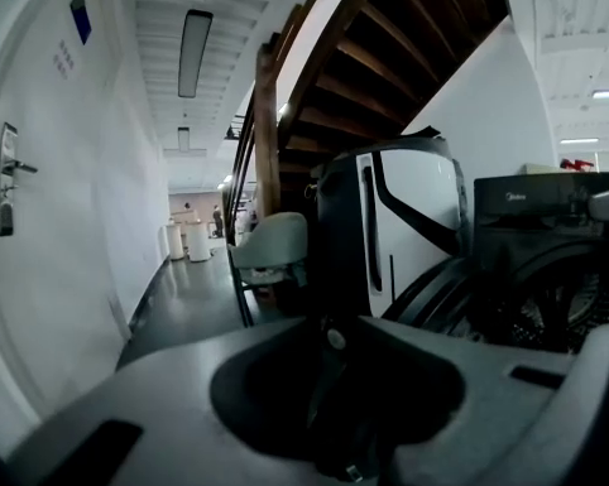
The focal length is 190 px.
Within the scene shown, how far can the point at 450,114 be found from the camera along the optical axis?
1.225m

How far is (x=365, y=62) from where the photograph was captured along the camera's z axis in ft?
2.980

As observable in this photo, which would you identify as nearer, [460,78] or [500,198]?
[500,198]

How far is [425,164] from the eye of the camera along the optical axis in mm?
578

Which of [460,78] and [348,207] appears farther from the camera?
[460,78]

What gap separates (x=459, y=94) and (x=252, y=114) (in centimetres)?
202.6

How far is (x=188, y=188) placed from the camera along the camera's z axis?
4509 mm

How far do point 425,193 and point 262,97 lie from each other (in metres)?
1.509

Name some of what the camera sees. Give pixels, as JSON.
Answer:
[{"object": "door", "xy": [9, 178]}, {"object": "wooden staircase", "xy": [413, 27]}, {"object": "washing machine", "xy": [559, 216]}]

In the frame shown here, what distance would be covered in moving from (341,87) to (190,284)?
8.880 feet

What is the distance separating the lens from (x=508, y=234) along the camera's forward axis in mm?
297

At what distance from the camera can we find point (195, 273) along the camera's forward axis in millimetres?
2850

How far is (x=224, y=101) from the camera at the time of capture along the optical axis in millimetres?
2377

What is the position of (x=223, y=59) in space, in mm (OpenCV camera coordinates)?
(-1005, -1997, 1534)

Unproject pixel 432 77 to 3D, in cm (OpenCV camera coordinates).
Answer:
(109.0, -146.2, 107.4)

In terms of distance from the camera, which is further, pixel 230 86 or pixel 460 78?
pixel 230 86

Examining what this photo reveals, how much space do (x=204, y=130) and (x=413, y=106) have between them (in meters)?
3.657

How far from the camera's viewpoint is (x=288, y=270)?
3.681 ft
